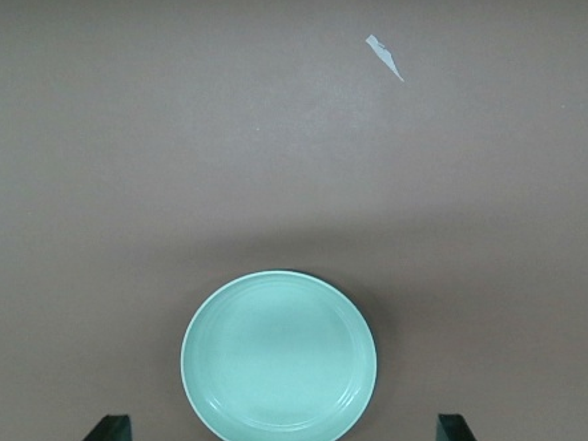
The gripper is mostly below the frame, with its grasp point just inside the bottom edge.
[request] Give the lateral move that would center the gripper on the white scrap. Reply in plain English.
[reply] Maybe 62 millimeters to the right.
[request] Compute the lateral displacement of the plate at (280, 351) from the center of the fingertips. Reply in plain English.
[reply] Best guess: 30 millimeters to the left.
[request] Estimate the camera's range to the white scrap. Reply in plain English.
[reply] I'd estimate 504 millimeters.
[request] The plate at (280, 351) — how far ahead of the fingertips along the approach axis? Reply in plain English.
[reply] About 369 millimeters, forward only.
